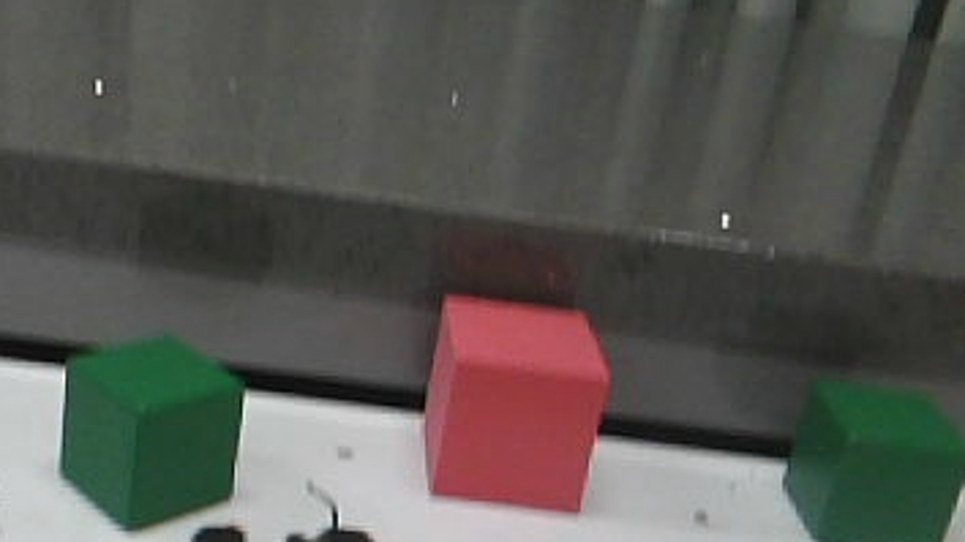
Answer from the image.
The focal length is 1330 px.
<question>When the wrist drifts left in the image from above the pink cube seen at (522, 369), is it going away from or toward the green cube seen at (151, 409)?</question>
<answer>toward</answer>
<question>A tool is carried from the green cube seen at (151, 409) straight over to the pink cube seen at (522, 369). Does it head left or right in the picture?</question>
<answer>right</answer>
